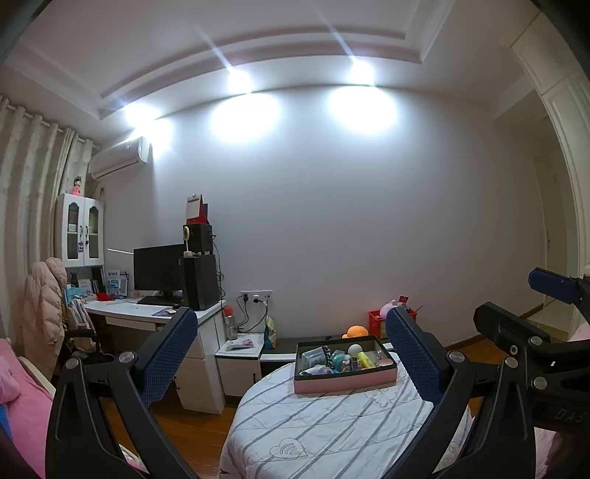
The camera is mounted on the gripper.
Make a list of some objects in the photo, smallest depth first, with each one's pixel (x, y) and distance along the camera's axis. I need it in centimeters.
1. pink black storage box: [377, 376], 48.8 cm
2. white desk: [127, 313], 122.6 cm
3. orange plush toy: [355, 331], 135.9 cm
4. black computer tower: [201, 291], 139.4 cm
5. red plastic basket: [376, 327], 142.9 cm
6. black computer tower: [200, 240], 144.1 cm
7. black keyboard: [147, 300], 155.3 cm
8. black computer monitor: [159, 268], 157.3 cm
9. white air conditioner: [125, 154], 167.0 cm

